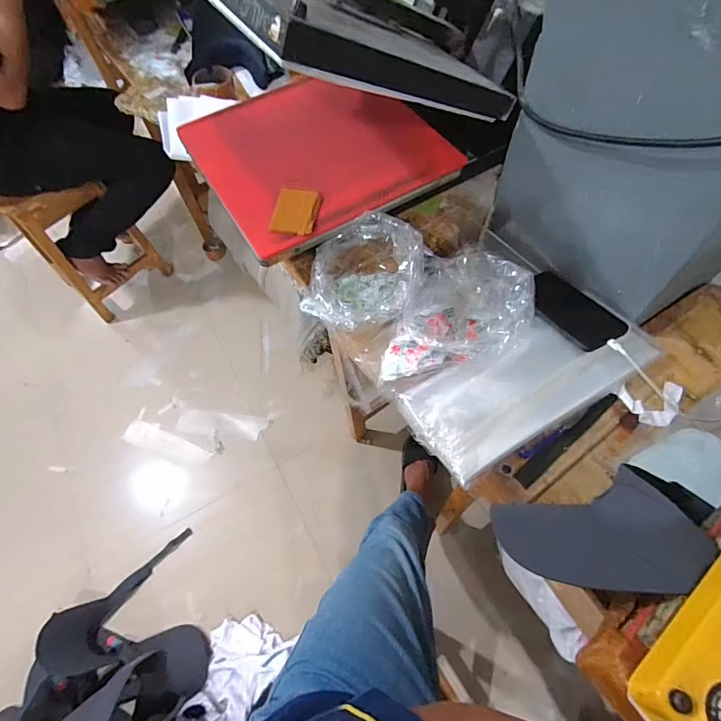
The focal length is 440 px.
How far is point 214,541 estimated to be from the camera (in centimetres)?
129.4

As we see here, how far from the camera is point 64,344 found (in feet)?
5.739

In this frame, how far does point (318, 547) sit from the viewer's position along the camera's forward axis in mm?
1267

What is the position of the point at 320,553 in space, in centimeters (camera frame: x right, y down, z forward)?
(-11.5, 55.6, 126.1)

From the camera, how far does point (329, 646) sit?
520mm

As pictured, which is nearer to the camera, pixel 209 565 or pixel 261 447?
pixel 209 565

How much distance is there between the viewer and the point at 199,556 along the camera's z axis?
1.272 m

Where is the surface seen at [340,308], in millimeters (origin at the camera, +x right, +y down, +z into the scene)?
(-31, -81, 678)

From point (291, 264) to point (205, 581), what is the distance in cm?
97.9

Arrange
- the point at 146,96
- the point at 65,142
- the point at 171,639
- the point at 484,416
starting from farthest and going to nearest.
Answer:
the point at 65,142 → the point at 171,639 → the point at 146,96 → the point at 484,416

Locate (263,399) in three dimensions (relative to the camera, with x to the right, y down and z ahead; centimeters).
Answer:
(-33.0, 13.2, 149.0)

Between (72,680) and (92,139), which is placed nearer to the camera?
(72,680)

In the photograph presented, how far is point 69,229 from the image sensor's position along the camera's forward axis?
1.516 m

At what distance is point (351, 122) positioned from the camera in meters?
0.812

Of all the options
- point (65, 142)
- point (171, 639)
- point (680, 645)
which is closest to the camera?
point (680, 645)

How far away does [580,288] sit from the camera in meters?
0.697

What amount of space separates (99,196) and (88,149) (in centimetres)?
14.5

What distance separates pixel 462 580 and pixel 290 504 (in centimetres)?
54.3

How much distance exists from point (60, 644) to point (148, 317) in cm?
106.0

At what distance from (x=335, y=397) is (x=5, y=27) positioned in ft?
4.232

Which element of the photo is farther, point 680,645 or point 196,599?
point 196,599

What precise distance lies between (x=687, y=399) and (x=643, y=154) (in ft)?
1.114

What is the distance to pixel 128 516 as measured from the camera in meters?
1.349
